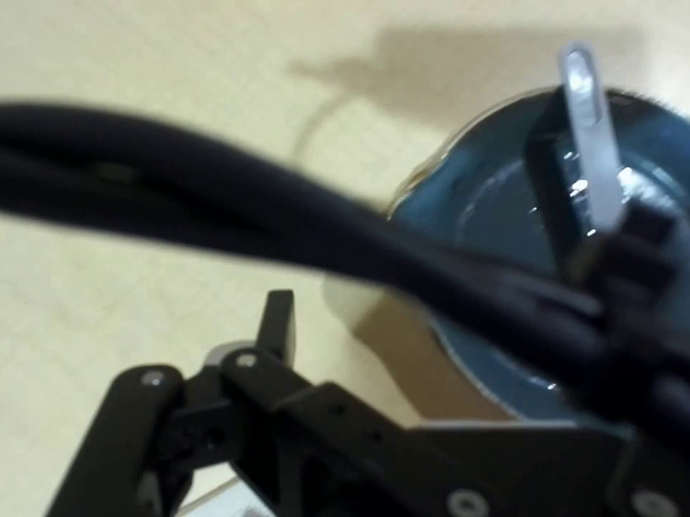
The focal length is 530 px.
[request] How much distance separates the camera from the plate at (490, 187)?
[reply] The plate at (490, 187) has a depth from the camera of 294 mm.
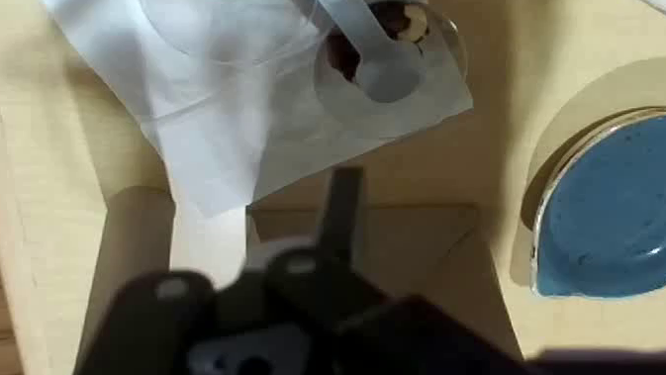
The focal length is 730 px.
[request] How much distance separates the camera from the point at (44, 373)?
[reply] The point at (44, 373) has a depth from the camera of 598 mm.
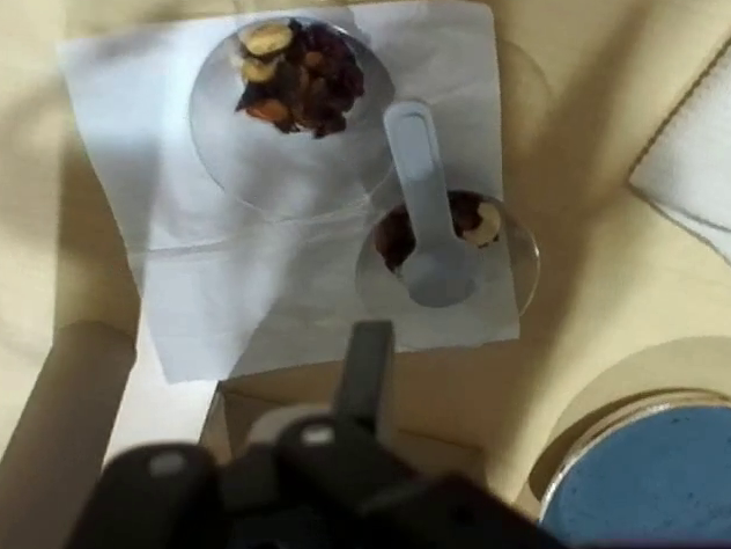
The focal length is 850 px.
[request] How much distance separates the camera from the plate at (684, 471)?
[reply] The plate at (684, 471) has a depth from the camera of 560 mm.
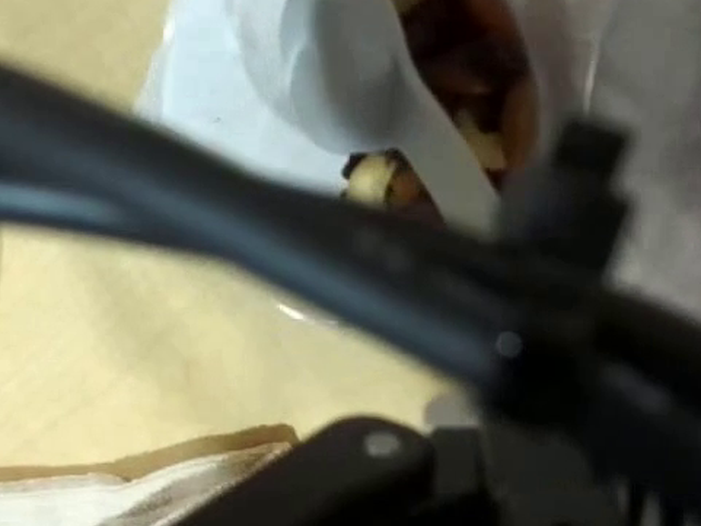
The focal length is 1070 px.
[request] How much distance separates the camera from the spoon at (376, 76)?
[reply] The spoon at (376, 76) has a depth from the camera of 232 mm.
